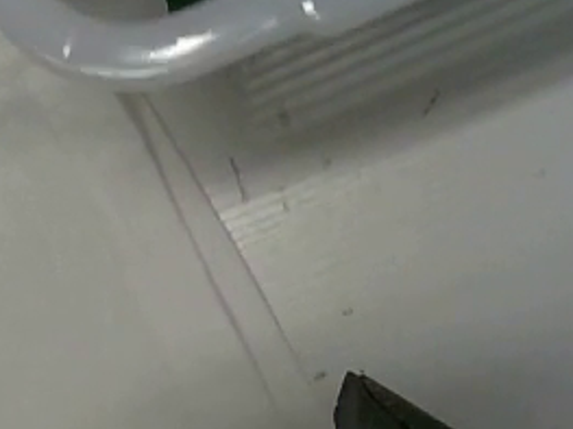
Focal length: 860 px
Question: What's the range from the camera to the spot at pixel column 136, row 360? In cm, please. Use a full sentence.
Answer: Along the camera's viewing axis, the spot at pixel column 136, row 360 is 27.4 cm out.

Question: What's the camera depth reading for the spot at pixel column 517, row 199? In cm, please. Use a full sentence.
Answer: Along the camera's viewing axis, the spot at pixel column 517, row 199 is 28.1 cm out.

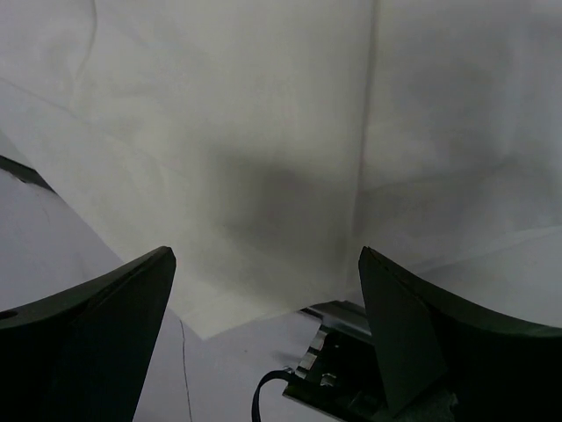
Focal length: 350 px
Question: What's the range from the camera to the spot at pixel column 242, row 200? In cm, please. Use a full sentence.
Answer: Along the camera's viewing axis, the spot at pixel column 242, row 200 is 17.5 cm out.

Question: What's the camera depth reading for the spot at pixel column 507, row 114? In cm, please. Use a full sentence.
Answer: Along the camera's viewing axis, the spot at pixel column 507, row 114 is 11.0 cm out.

